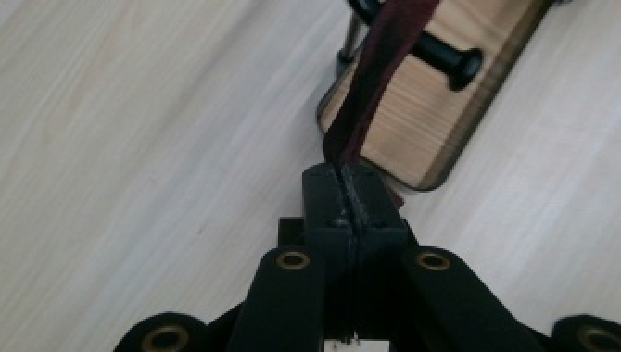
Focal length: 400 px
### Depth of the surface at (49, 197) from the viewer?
about 11.8 in

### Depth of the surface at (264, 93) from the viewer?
about 12.1 in

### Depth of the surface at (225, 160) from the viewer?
about 11.8 in

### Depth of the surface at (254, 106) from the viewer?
about 12.0 in

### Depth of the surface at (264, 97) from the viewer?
about 12.1 in

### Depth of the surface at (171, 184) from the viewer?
about 11.8 in

